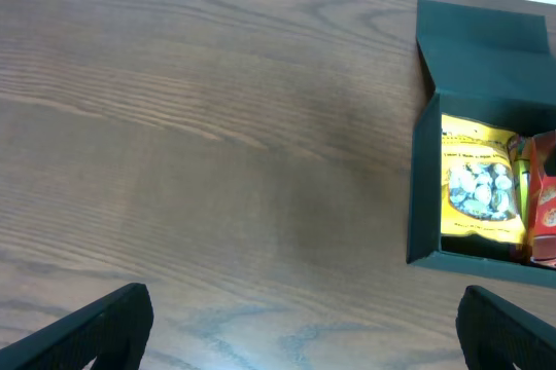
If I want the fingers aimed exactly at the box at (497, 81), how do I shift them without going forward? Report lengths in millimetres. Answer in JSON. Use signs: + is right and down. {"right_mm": 236, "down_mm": -8}
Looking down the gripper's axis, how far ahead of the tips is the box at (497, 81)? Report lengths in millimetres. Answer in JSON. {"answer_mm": 347}
